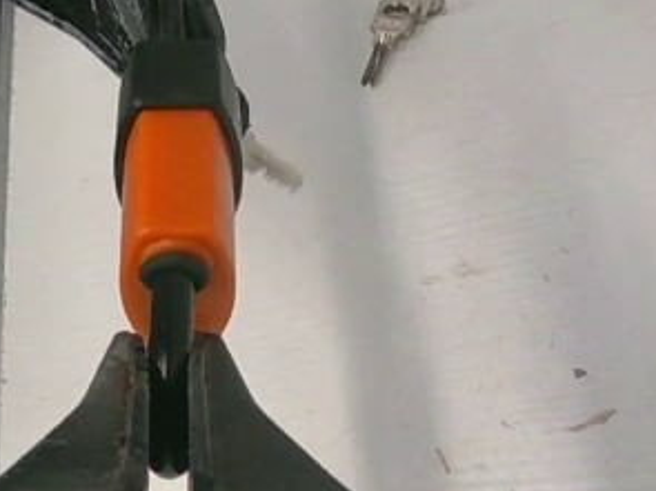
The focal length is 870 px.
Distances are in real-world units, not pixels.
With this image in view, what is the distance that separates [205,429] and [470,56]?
0.290 m

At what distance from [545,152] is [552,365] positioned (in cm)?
8.1

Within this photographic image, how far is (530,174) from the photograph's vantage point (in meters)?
0.338

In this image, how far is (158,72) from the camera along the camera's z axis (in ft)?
0.494

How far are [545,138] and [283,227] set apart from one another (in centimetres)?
10.5

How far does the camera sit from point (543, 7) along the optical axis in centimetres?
36.2

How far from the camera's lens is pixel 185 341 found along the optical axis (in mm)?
130

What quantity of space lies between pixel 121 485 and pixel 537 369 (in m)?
0.247

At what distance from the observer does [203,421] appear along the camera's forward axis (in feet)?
0.334

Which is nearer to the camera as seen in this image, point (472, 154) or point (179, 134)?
point (179, 134)

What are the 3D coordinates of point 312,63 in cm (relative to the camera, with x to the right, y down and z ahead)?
(-0.8, -7.9, 38.3)

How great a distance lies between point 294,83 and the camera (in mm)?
381

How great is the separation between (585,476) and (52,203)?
0.823ft

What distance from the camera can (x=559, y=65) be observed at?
351 mm

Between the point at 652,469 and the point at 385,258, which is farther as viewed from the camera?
the point at 385,258

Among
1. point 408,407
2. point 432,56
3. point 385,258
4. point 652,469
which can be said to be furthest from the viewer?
point 432,56

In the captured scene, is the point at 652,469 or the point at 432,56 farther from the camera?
the point at 432,56

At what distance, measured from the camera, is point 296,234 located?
35.4 cm

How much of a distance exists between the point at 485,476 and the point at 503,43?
17.0 centimetres

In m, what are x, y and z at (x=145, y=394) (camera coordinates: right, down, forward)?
(-0.024, 0.020, 0.113)

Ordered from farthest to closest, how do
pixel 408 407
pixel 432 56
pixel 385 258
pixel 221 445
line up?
pixel 432 56 → pixel 385 258 → pixel 408 407 → pixel 221 445

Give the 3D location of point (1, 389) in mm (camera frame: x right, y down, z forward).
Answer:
(-144, 64, 363)

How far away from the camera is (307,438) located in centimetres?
32.1
